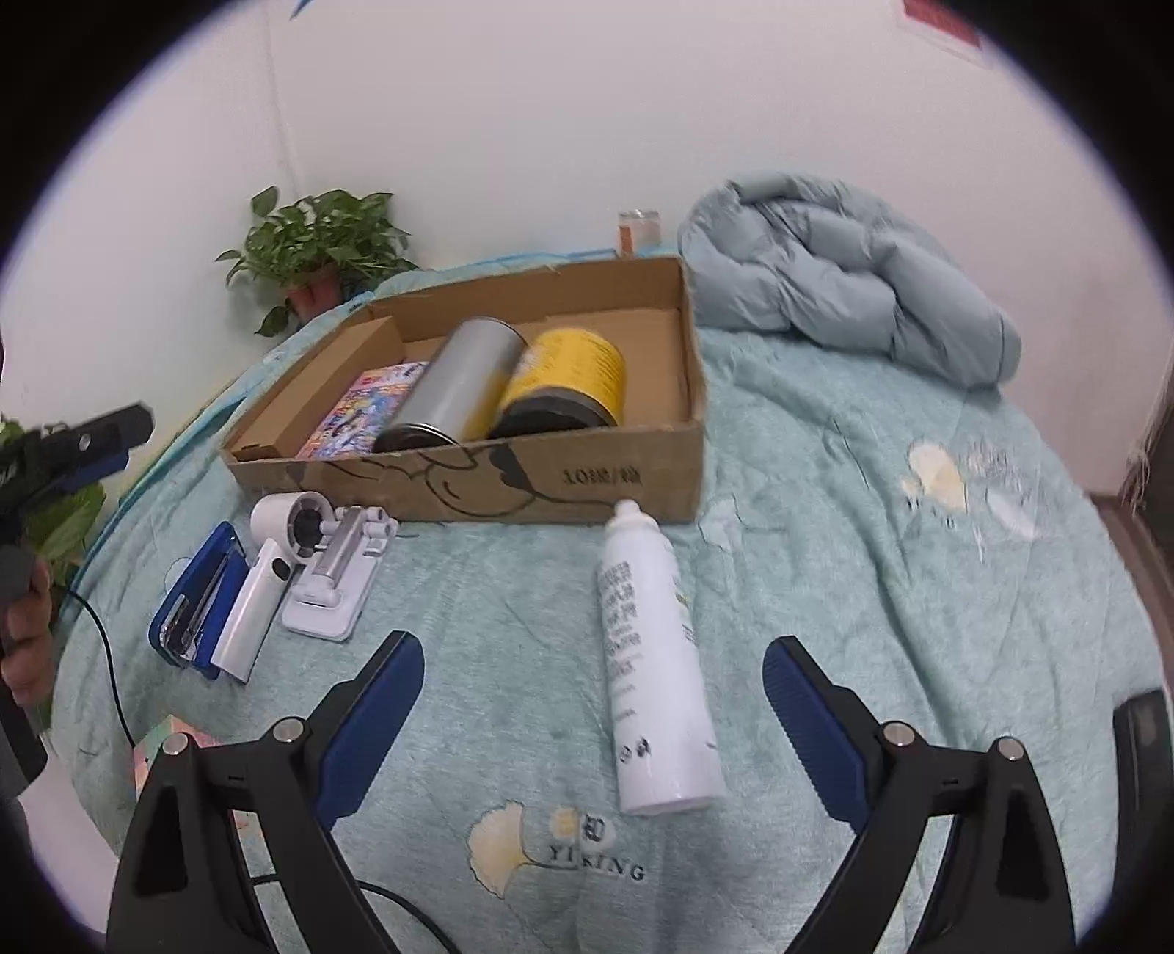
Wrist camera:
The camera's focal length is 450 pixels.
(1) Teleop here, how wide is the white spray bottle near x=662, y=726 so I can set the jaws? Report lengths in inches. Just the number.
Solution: 1.6
